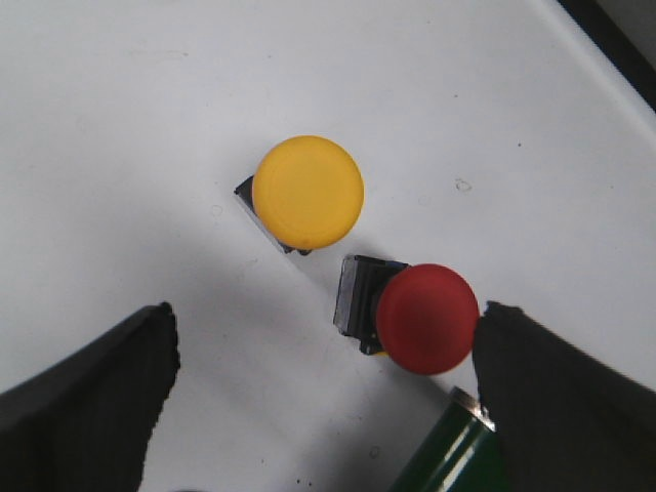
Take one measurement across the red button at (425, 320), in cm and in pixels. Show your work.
Real span ≈ 3.8 cm
Endpoints: (414, 371), (438, 265)
Span in pixels = sqrt((438 - 414)^2 + (371 - 265)^2) = 109 px
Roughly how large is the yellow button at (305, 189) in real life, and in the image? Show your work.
Real span ≈ 3.8 cm
Endpoints: (269, 153), (347, 231)
Span in pixels = sqrt((347 - 269)^2 + (231 - 153)^2) = 110 px
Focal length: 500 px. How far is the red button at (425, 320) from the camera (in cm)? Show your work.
Distance = focal length * real span / span in pixels = 500 * 3.8 / 109 = 17.4 cm
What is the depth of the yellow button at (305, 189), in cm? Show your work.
Distance = focal length * real span / span in pixels = 500 * 3.8 / 110 = 17.3 cm
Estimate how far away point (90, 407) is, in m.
0.079
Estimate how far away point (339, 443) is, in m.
0.241
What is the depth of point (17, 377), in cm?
21.3
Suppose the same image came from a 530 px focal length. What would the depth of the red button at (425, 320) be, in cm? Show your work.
Distance = focal length * real span / span in pixels = 530 * 3.8 / 109 = 18.5 cm
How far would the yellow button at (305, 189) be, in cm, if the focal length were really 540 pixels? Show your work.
Distance = focal length * real span / span in pixels = 540 * 3.8 / 110 = 18.7 cm
